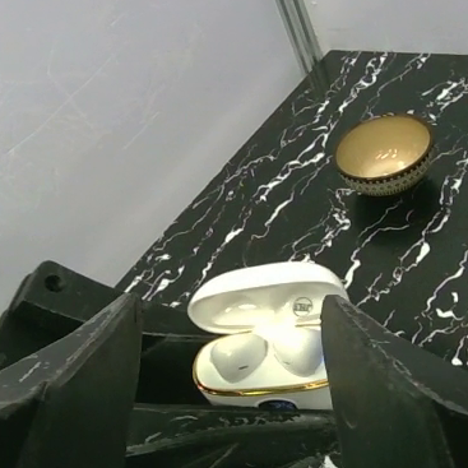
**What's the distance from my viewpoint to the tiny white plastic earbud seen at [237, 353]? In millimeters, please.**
156 millimeters.

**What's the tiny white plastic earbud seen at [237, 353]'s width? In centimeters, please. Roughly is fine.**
2 centimeters.

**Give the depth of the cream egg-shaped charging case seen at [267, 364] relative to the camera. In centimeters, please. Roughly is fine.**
15 centimeters.

